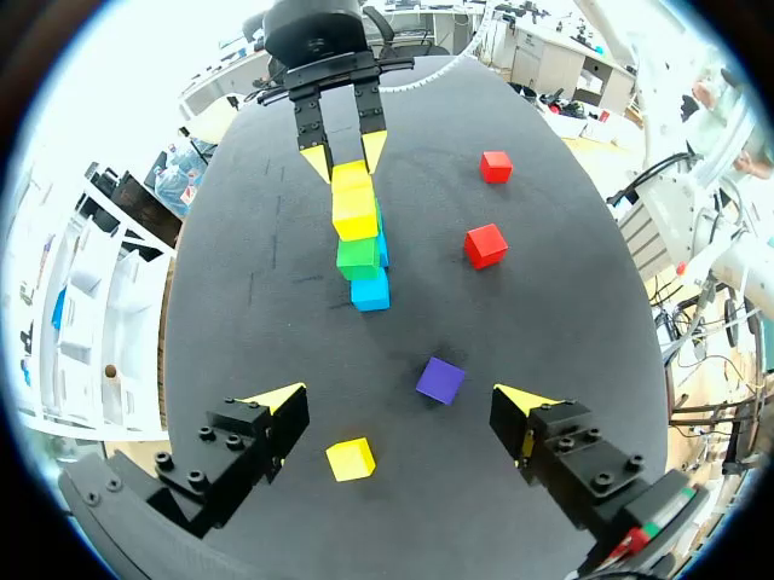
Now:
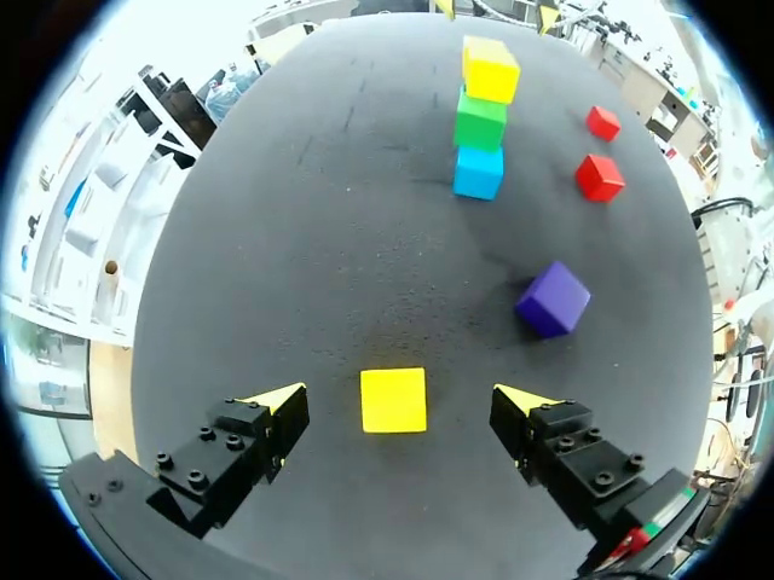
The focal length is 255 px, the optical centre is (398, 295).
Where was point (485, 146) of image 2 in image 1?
[368, 277]
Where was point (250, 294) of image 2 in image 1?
hidden
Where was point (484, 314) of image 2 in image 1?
[396, 397]
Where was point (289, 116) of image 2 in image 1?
[229, 250]
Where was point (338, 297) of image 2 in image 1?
hidden
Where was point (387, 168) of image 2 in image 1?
[310, 299]
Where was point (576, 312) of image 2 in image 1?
[453, 390]
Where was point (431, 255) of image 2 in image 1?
[353, 365]
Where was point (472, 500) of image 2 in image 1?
[426, 512]
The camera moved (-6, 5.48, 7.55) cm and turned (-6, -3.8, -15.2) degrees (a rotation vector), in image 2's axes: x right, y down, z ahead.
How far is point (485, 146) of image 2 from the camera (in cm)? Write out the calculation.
Match in image 1: (368, 277)
Lens distortion: too large to triangulate
Depth by eye: about 13.9 cm
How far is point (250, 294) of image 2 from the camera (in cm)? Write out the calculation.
Match in image 1: hidden, so can't triangulate
Depth by eye: about 16.2 cm
